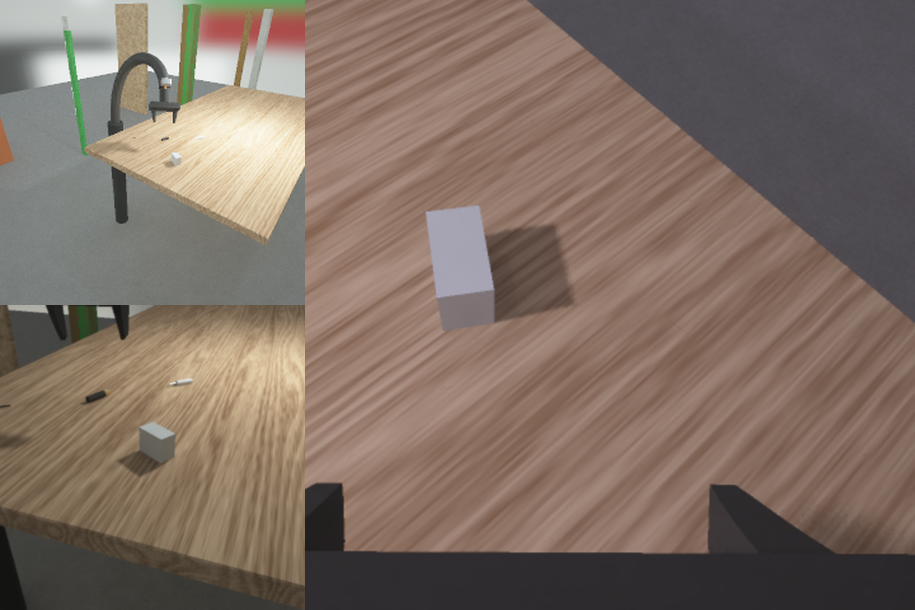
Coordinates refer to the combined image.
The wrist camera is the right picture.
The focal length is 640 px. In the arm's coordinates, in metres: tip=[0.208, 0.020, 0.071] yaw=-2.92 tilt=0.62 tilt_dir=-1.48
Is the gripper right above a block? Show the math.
Block: pixel (460, 268)
Where the gripper would land if lowered straight down: (514, 565)
Offset right in the picture: about -0.031 m
Offset up in the picture: about 0.119 m
Picture right, in the arm's axes = (cos(yaw), sin(yaw)) = (cos(-2.92), sin(-2.92)) = (-0.976, -0.220)
Picture up, in the arm's axes = (-sin(yaw), cos(yaw)) = (0.220, -0.976)
Move = offset right * picture right + offset up * picture up = -0.031 * (-0.976, -0.220) + 0.119 * (0.220, -0.976) = (0.056, -0.109) m
New position = tip + move = (0.208, 0.020) + (0.056, -0.109) = (0.264, -0.089) m
Length of the move = sqrt(0.056^2 + (-0.109)^2) = 0.123 m
Lined up (within 0.02 m)? 0.123 >= 0.02, so no
